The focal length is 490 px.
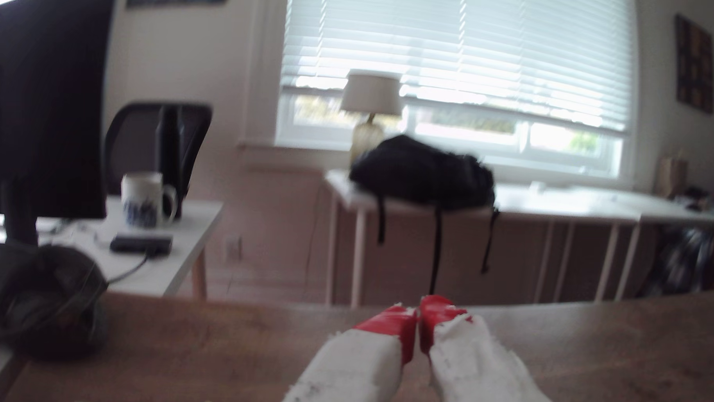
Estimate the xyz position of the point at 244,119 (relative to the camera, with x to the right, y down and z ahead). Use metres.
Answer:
(-0.448, -0.325, 1.845)

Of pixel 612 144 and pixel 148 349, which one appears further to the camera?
pixel 612 144

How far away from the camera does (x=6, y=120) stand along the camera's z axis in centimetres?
53.0

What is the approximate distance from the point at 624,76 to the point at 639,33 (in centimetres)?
30.2

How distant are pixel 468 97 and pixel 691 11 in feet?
5.590

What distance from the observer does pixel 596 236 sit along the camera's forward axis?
215.7 cm

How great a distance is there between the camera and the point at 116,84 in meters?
1.740

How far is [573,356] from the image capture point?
0.486 metres

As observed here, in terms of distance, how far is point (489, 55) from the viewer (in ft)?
6.151

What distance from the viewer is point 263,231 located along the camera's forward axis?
195.7cm

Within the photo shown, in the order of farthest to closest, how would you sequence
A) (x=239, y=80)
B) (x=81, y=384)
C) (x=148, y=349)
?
(x=239, y=80), (x=148, y=349), (x=81, y=384)

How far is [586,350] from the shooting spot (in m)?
0.501

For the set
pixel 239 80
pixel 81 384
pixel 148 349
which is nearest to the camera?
pixel 81 384

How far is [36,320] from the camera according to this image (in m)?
0.328

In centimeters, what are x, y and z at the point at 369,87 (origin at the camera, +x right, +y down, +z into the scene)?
(4.1, -39.3, 162.3)

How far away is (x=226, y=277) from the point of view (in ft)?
6.517

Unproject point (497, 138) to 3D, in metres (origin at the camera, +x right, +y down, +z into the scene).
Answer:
(0.597, -0.270, 1.980)

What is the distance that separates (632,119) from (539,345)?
1.966 metres

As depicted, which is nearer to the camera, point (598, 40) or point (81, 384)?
point (81, 384)

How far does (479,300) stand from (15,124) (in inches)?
79.68

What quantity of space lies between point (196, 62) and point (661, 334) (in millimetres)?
1801

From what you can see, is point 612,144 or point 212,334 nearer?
point 212,334

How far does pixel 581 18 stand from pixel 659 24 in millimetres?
602
